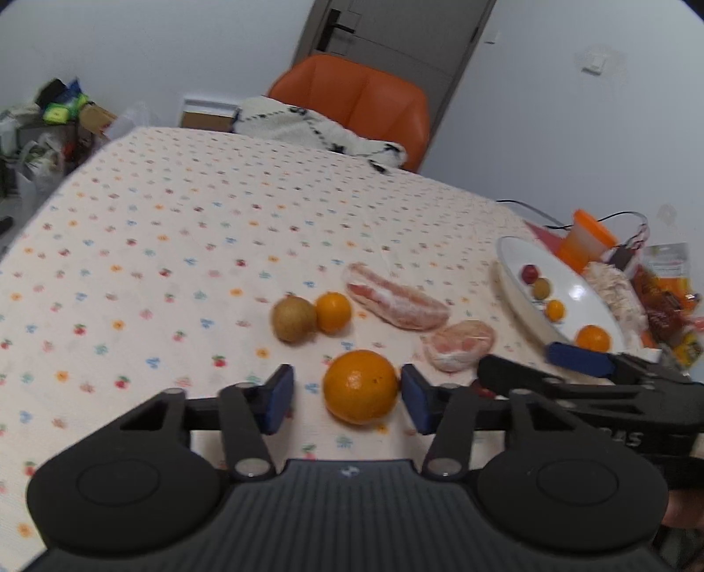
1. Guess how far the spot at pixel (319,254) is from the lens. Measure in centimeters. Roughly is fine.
27 cm
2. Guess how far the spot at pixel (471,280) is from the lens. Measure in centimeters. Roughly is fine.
33 cm
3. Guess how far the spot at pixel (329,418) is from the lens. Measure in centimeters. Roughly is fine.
16 cm
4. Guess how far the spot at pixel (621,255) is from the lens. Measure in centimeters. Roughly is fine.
55 cm
